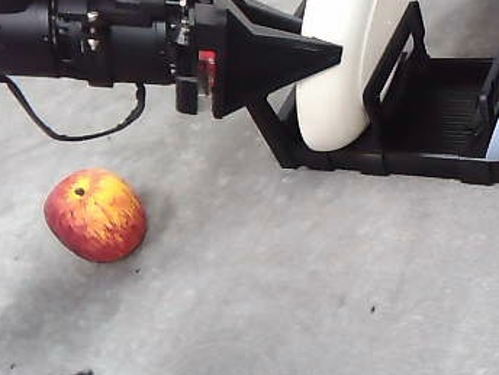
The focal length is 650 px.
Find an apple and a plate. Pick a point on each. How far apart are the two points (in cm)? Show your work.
Apple: pixel (96, 214), depth: about 50.8 cm
Plate: pixel (363, 16), depth: about 39.7 cm
Offset across the image: about 23.1 cm
Depth offset = 50.8 - 39.7 = 11.1 cm
Distance = sqrt(offset across the image^2 + depth offset^2) = sqrt(23.1^2 + 11.1^2) = 25.6 cm
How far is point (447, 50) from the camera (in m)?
0.568
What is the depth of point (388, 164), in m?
0.497
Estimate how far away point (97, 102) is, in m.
0.706
